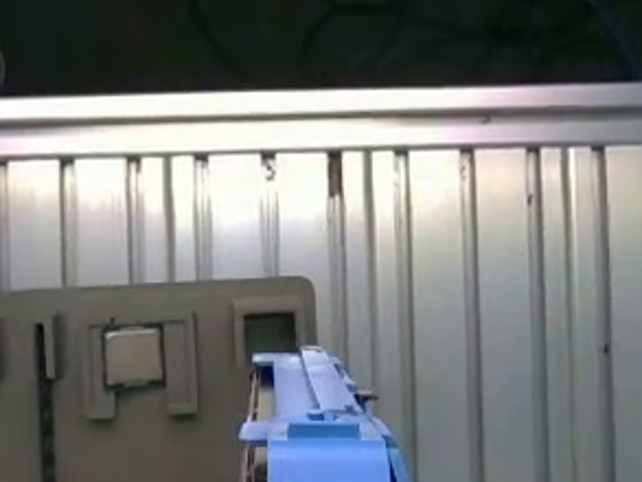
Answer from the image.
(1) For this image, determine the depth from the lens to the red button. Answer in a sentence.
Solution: There isn't a red button in this view.
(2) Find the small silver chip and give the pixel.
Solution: (136, 353)
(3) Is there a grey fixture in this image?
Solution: yes
